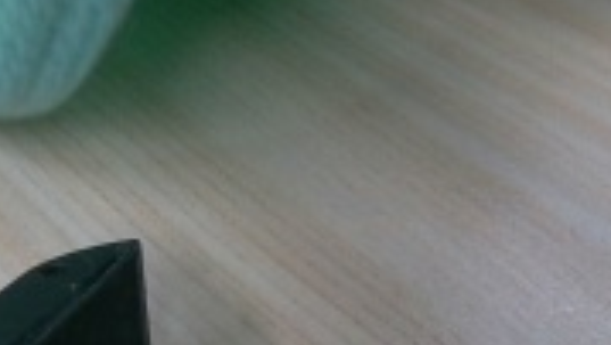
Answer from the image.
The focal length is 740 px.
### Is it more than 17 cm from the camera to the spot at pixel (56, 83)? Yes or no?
no

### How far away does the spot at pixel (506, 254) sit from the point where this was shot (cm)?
It's roughly 10.5 cm from the lens.

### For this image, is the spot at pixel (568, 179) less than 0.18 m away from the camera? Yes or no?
yes

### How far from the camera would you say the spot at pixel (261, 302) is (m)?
Looks like 0.107 m.

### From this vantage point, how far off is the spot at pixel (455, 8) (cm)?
Approximately 12.9 cm.

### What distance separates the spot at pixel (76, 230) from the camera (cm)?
About 11.7 cm from the camera.

